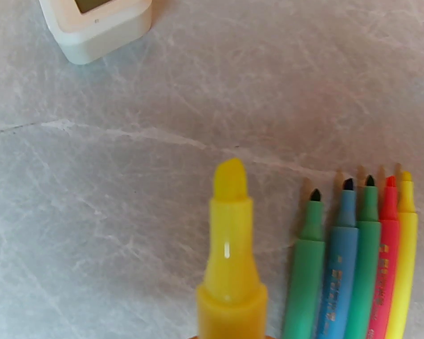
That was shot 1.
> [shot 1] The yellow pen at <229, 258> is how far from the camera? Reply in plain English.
The camera sees the yellow pen at <229, 258> at a depth of 5.5 cm.
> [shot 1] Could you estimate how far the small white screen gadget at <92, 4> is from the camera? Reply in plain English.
The depth of the small white screen gadget at <92, 4> is 12.6 cm.
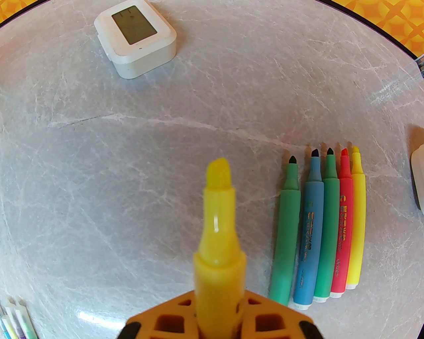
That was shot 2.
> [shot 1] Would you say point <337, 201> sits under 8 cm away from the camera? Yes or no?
No
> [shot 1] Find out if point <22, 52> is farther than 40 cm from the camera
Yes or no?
No
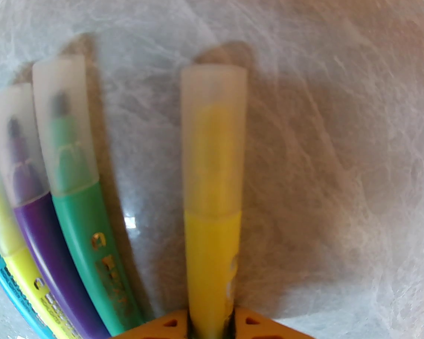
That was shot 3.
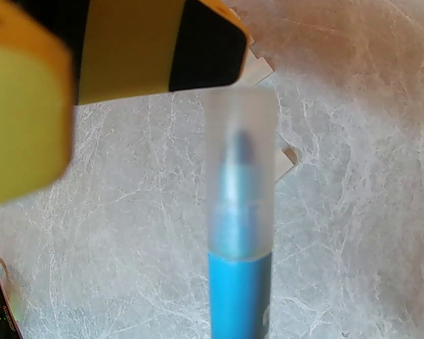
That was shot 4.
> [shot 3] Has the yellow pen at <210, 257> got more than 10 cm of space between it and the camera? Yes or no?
No
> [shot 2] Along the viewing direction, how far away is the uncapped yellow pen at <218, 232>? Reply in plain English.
The uncapped yellow pen at <218, 232> lies at roughly 5.6 cm from the camera.
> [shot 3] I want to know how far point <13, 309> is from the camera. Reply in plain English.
In camera coordinates, point <13, 309> has a depth of 9.1 cm.
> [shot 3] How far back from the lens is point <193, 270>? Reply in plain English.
The scene depth at point <193, 270> is 6.7 cm.
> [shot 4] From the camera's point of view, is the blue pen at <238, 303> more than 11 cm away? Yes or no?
No
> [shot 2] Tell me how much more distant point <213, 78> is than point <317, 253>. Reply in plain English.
The distance from the camera to point <213, 78> exceeds that to point <317, 253> by 2.4 cm.
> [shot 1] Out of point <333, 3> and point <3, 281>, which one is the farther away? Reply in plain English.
Comparing how far point <333, 3> and point <3, 281> are from the camera, the farther is point <333, 3>.
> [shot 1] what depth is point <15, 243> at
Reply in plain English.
Along the camera's viewing axis, point <15, 243> is 12.6 cm out.
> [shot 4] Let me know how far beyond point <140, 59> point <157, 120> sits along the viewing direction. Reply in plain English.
The depth gap between point <140, 59> and the farther point <157, 120> is 22.3 cm.
